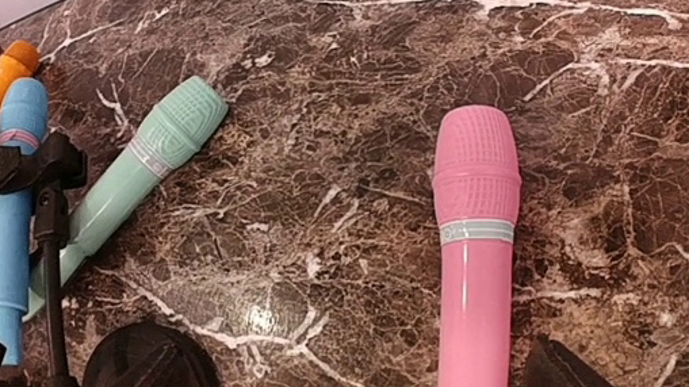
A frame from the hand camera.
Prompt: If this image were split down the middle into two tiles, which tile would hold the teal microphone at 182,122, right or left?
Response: left

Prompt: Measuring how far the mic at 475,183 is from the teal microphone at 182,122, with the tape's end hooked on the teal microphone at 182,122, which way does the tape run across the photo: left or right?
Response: right

